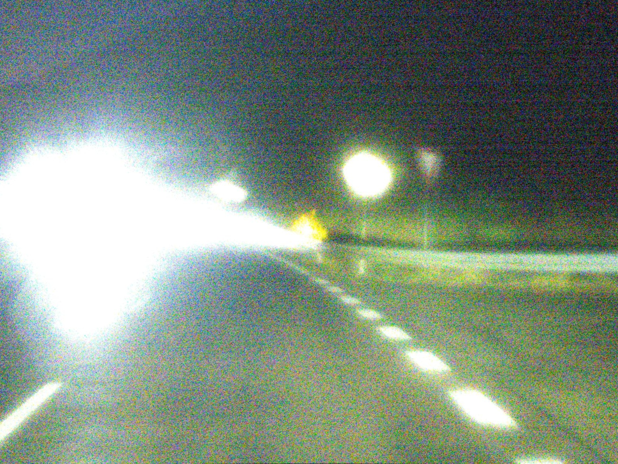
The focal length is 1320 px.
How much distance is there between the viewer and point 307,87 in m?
36.6

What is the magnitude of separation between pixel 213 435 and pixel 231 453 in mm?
680

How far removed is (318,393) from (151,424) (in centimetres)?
194

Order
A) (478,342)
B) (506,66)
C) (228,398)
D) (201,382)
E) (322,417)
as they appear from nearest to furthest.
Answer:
1. (322,417)
2. (228,398)
3. (201,382)
4. (478,342)
5. (506,66)

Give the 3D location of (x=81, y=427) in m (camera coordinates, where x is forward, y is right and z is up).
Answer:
(9.26, -1.59, -1.36)

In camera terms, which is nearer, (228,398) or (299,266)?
(228,398)

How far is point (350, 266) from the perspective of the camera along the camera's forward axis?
36.8m

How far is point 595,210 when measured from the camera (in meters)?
34.3

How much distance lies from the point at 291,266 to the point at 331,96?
4.81 m

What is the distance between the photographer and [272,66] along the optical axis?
3656 cm

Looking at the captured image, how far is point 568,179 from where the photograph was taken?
3554cm

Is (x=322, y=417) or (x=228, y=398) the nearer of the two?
(x=322, y=417)

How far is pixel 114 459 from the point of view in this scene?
820 cm

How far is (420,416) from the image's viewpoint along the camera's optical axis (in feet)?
32.5

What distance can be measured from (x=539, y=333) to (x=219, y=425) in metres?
7.66

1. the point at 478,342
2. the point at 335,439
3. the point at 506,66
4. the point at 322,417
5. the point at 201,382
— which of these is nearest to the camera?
the point at 335,439

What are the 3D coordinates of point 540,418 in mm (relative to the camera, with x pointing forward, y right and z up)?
(9643, 1682, -1348)

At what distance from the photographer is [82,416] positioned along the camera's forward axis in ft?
31.8

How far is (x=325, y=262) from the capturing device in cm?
3687

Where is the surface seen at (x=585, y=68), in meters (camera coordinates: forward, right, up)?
(32.34, 6.75, 3.97)

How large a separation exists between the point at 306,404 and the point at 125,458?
8.01 ft

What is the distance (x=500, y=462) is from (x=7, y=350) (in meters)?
7.35

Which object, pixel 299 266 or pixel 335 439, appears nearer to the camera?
pixel 335 439
